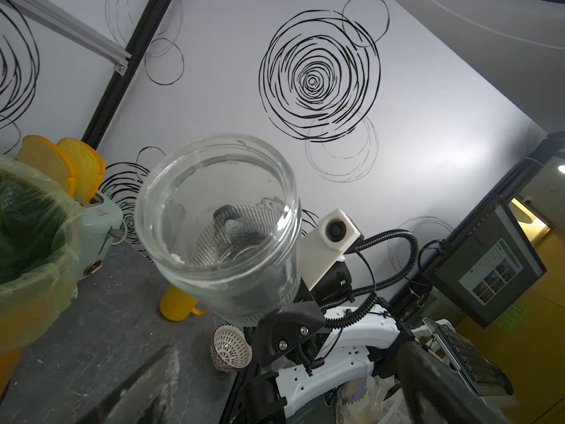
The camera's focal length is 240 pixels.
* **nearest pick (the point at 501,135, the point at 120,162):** The point at 501,135.
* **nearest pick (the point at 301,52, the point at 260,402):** The point at 260,402.
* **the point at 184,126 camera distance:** 711 mm.
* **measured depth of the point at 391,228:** 684 mm.
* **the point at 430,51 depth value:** 607 mm.
